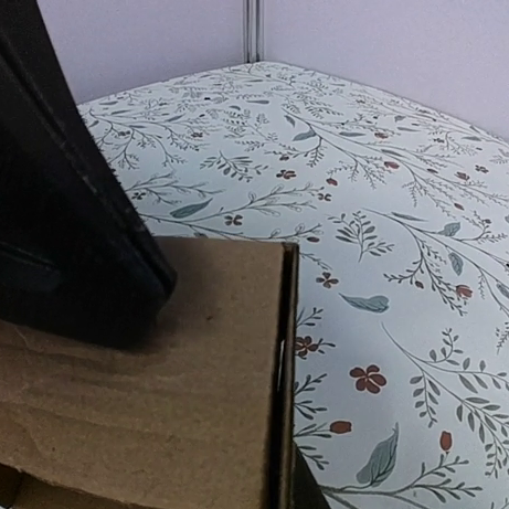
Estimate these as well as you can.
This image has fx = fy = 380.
[request] How far in the gripper's pointing direction does the floral cloth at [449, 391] lie beyond the fingertips?
[1] 1.4 cm
[2] 2.8 cm
[3] 5.5 cm
[4] 11.0 cm
[reply] [3] 5.5 cm
[request] my fingertips and the plain brown cardboard box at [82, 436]: how far apart?
[1] 5.9 cm
[2] 25.0 cm
[3] 12.1 cm
[4] 51.6 cm
[reply] [1] 5.9 cm
[request] Checking alignment with the floral cloth: does the arm go left or right?
[1] left
[2] right
[reply] [2] right
